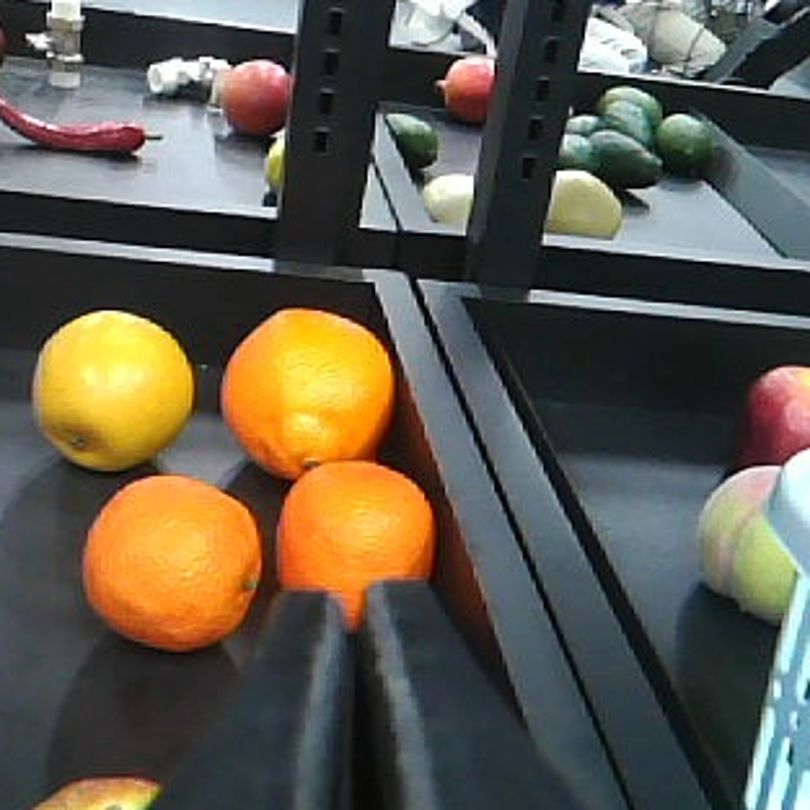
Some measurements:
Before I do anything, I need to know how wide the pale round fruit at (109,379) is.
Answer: 0.082 m, roughly.
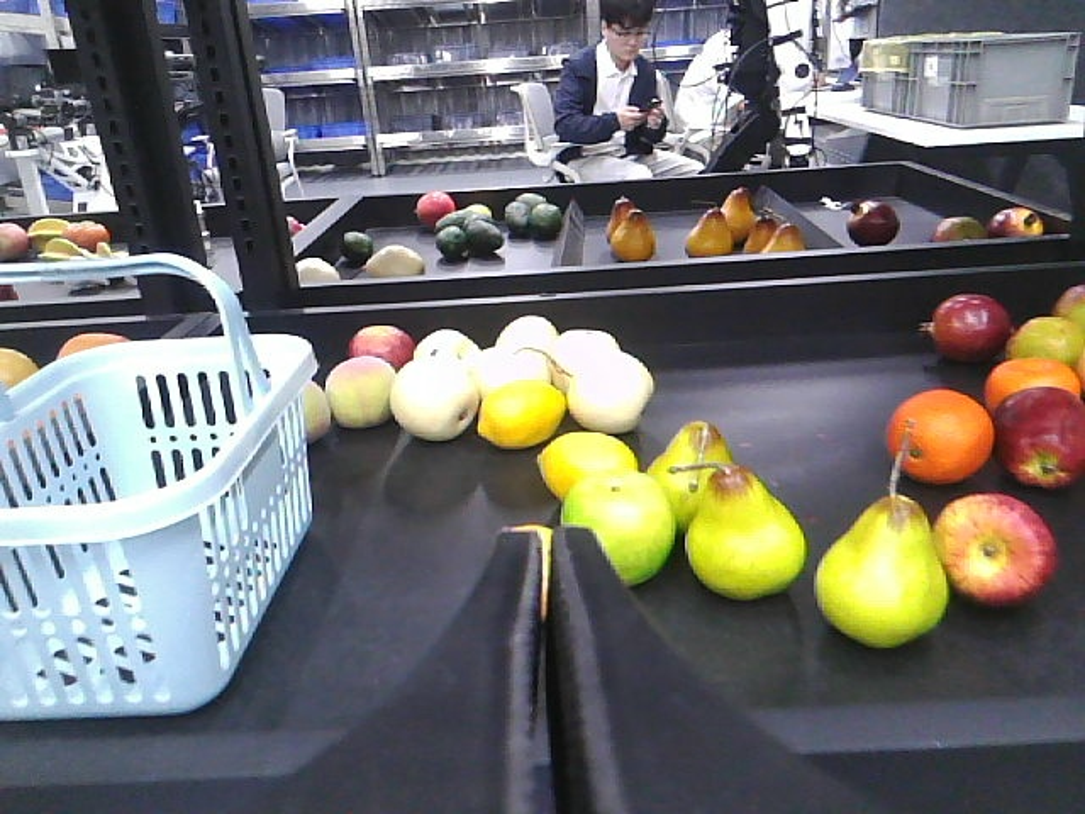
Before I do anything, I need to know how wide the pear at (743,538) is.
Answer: 0.075 m, roughly.
